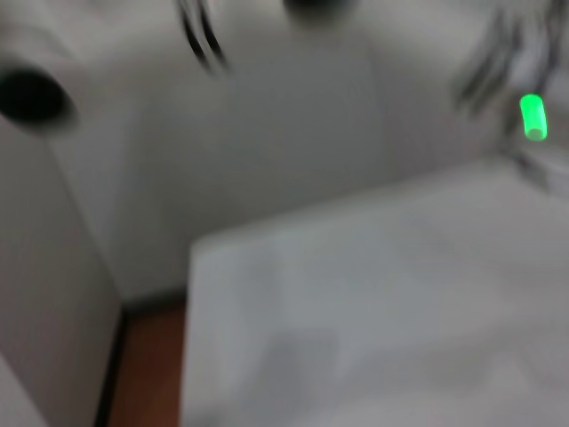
Input: For this image, is the table at pixel (373,311) less than 0.8m away from the camera?
Output: yes
Input: Can you estimate how far the table at pixel (373,311) is from pixel (532,254)? Use metres. A rough figure will do.
Output: 0.17
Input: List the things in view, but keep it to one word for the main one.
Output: Table
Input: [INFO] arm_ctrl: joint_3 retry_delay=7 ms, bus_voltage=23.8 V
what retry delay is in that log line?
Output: 7 ms
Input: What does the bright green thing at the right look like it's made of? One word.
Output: Unclear
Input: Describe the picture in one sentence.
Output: A blurry view of a white surface near grey walls, with a strip of reddish-brown floor at lower left, dark blurred shapes along the top and a bright green cylinder-like shape at right.
